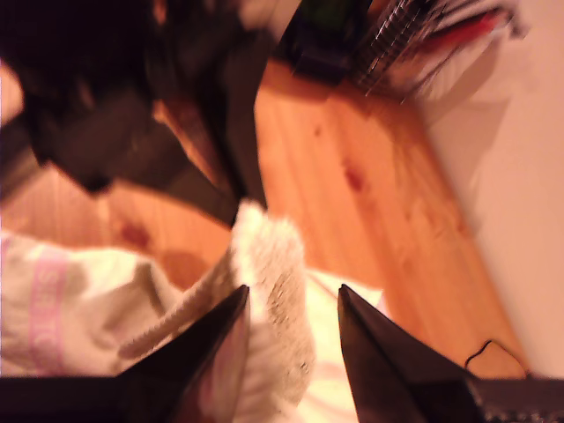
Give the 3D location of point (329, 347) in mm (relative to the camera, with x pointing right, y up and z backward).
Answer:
(47, -153, -450)

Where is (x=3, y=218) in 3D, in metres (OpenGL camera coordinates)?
(-0.254, -0.006, -0.361)

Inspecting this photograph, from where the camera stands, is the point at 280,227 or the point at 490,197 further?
the point at 490,197

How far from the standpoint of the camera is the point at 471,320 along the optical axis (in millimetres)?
581

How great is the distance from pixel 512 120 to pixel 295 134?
13.40 inches

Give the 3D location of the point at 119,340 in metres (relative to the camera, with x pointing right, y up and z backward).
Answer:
(-0.149, -0.115, -0.359)

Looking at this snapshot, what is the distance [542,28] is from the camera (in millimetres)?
582

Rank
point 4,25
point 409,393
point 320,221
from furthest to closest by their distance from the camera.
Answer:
point 320,221 > point 4,25 > point 409,393

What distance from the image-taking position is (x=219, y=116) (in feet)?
0.46

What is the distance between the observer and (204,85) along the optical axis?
0.456 feet

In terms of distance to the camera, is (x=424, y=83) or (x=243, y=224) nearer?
(x=243, y=224)

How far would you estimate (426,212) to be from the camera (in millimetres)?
644

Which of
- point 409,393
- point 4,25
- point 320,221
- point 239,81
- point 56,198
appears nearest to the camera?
point 409,393

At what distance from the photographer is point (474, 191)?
684 mm

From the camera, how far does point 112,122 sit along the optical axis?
119mm

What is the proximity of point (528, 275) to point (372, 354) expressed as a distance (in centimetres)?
62.3

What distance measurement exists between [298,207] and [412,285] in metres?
0.20

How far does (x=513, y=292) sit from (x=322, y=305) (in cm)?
34.9

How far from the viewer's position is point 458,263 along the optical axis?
625 millimetres

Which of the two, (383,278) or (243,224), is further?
(383,278)

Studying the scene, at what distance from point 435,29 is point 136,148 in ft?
2.15

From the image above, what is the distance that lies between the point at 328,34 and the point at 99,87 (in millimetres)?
606

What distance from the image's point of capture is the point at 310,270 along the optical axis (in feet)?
1.58
